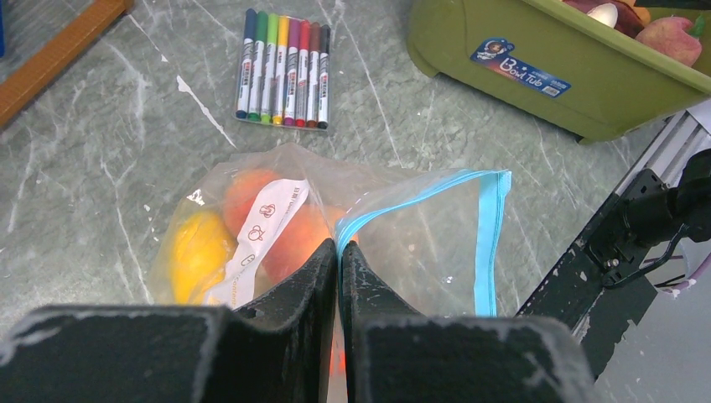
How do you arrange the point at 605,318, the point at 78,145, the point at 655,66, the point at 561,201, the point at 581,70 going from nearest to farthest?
the point at 78,145 → the point at 655,66 → the point at 581,70 → the point at 605,318 → the point at 561,201

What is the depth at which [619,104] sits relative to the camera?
41.9 centimetres

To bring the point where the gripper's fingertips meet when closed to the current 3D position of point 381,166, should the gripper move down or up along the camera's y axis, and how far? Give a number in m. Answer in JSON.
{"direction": "up", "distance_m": 0.060}

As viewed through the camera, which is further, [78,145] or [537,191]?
[537,191]

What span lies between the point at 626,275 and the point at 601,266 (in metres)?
0.034

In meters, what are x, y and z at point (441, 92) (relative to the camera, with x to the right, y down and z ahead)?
(0.114, -0.146, 0.474)

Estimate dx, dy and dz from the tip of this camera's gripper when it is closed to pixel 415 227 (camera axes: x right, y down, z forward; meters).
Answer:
(0.073, 0.009, 0.253)

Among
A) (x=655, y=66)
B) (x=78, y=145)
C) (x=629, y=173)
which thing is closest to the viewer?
(x=78, y=145)

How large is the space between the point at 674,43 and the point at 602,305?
13.01 inches

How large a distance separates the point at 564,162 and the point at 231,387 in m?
0.560

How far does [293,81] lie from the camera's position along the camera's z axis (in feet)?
1.312

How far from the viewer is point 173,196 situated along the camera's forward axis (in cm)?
33.9

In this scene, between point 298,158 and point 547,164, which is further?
point 547,164

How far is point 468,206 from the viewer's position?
0.431m

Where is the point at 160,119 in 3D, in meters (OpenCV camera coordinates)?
(-0.193, -0.084, 0.358)

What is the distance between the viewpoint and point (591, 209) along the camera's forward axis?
48.7 cm

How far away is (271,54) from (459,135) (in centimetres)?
24.7

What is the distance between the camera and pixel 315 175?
37.5 cm

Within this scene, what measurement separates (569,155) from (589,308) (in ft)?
0.685

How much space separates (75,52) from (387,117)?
32.1 centimetres

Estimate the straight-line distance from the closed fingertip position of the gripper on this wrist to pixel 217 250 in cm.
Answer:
16.3

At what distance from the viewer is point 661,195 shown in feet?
1.443

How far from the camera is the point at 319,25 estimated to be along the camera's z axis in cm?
43.4

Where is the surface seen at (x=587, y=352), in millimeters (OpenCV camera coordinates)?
(266, 169, 409)

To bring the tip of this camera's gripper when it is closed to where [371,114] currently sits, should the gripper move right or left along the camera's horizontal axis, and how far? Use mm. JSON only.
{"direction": "right", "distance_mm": 26}

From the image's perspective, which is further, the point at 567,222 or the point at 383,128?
the point at 567,222

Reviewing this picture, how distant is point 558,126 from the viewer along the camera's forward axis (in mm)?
518
